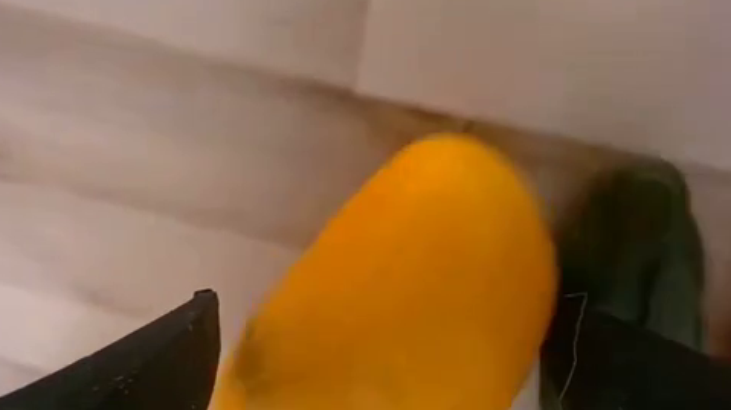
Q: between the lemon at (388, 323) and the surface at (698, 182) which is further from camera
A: surface at (698, 182)
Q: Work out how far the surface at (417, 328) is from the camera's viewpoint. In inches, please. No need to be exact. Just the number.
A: 3
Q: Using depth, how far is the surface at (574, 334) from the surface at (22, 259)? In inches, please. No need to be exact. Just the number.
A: 6
